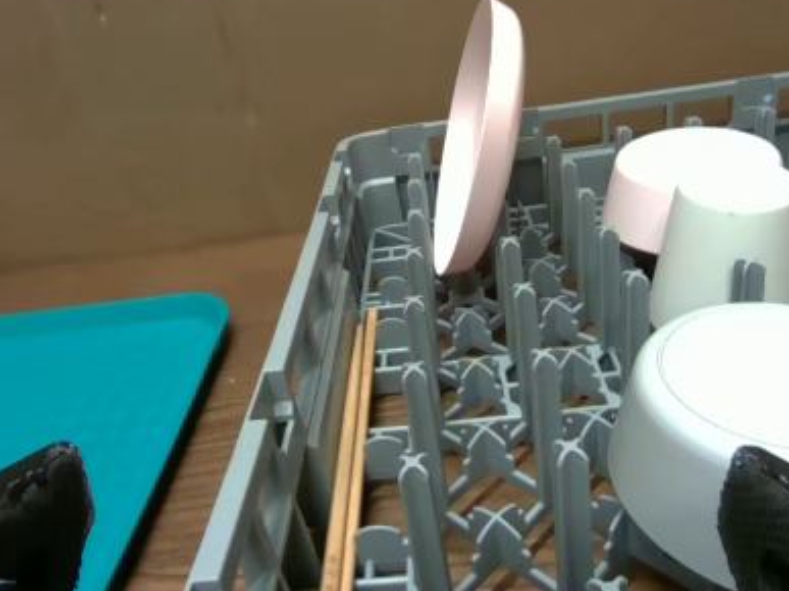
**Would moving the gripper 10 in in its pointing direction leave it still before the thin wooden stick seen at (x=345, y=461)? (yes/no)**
no

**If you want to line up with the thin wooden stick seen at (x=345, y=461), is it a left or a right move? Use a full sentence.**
To line up with the thin wooden stick seen at (x=345, y=461), the gripper must shift left.

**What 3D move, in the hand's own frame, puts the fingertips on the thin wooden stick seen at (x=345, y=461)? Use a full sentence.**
Using the gripper's own axes, the move from the fingertips to the thin wooden stick seen at (x=345, y=461) is 1.1 in to the left, 6.2 in down and 6.7 in forward.

